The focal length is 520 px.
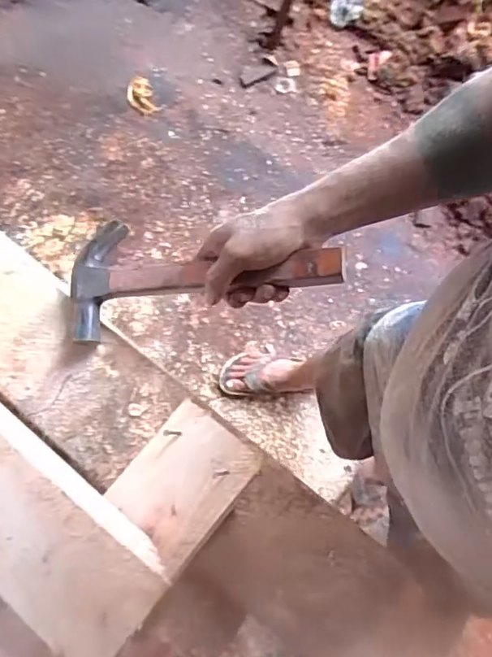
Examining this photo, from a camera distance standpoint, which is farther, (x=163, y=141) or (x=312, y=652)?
(x=163, y=141)

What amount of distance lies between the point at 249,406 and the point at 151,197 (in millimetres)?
659

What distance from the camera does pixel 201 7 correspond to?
5.642 ft

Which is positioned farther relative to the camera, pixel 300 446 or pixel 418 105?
pixel 418 105

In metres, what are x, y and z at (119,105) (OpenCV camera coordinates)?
(-0.377, -0.665, 1.557)

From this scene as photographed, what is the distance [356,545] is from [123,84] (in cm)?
150.1

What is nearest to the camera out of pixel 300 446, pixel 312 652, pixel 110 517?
pixel 110 517

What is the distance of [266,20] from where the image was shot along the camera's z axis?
1.658m

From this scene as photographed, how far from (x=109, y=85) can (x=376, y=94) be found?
0.805 metres

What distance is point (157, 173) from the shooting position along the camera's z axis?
151.3 centimetres

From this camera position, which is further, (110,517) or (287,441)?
(287,441)

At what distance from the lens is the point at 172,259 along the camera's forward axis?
148.5 centimetres

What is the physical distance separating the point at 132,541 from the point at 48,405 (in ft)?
0.609

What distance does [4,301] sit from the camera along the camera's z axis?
558 millimetres

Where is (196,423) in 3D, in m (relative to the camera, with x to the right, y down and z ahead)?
(-0.045, 0.086, 0.476)

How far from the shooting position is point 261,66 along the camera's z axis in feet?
5.372

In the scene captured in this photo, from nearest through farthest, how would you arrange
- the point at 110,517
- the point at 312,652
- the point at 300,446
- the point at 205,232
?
the point at 110,517 → the point at 312,652 → the point at 300,446 → the point at 205,232

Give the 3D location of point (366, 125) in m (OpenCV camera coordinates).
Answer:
(0.363, -0.610, 1.571)

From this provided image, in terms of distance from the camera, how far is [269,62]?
1.645 m

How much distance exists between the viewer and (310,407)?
133.2 centimetres

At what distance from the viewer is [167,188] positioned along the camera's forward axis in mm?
1500

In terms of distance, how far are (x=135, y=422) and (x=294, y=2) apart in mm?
1602

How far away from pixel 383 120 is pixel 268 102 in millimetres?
354
